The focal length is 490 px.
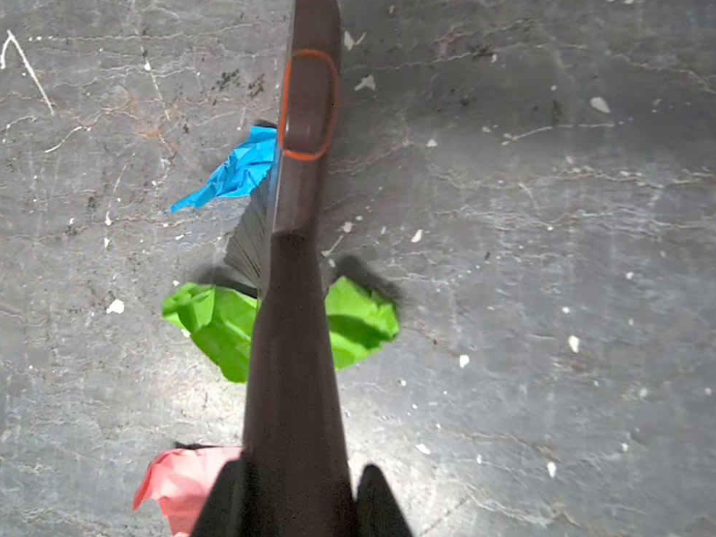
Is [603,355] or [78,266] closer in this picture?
[603,355]

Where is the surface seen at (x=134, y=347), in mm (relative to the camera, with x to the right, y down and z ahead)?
(-139, 45, 293)

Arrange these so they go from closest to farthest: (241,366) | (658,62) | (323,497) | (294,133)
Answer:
(323,497) → (294,133) → (658,62) → (241,366)

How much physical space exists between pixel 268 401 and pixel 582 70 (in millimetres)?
214

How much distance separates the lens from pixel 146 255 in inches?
11.29

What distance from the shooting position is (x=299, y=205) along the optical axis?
0.510ft

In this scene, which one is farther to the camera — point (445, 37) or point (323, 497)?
point (445, 37)

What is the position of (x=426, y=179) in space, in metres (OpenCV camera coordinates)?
(0.033, -0.044, 0.253)

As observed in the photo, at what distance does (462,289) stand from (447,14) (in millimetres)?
131

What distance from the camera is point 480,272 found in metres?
0.251

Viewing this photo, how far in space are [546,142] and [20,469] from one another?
37.2 cm

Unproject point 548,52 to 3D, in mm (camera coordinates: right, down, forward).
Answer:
(90, -98, 237)

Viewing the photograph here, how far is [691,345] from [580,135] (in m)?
0.099

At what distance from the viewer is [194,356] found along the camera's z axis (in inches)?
11.24

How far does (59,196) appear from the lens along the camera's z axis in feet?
0.972

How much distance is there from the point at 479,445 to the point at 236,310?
141 mm

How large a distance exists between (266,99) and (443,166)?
4.11 inches

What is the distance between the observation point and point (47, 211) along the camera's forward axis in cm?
29.9

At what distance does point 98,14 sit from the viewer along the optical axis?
281 mm

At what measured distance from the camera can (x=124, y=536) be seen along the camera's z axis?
304mm

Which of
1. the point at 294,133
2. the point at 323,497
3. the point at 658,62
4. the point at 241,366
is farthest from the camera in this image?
the point at 241,366

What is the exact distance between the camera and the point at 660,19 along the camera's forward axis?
228 mm

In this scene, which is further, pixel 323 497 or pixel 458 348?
pixel 458 348
